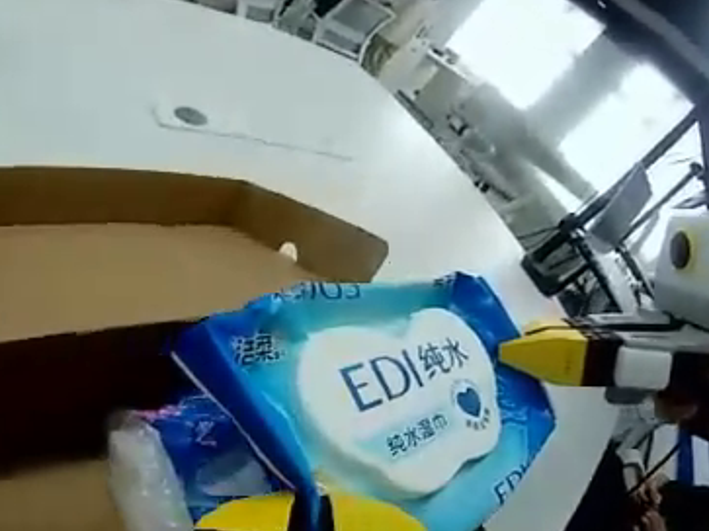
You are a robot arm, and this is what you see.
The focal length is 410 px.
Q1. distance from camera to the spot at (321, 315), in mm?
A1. 148 millimeters

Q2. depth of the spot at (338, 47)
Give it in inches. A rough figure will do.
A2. 105 inches

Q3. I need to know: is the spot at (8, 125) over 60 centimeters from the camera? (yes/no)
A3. No

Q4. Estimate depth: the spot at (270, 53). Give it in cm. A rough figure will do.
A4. 76 centimeters

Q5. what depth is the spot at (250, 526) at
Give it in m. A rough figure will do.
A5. 0.08 meters

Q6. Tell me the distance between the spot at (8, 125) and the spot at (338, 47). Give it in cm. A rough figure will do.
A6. 279 centimeters

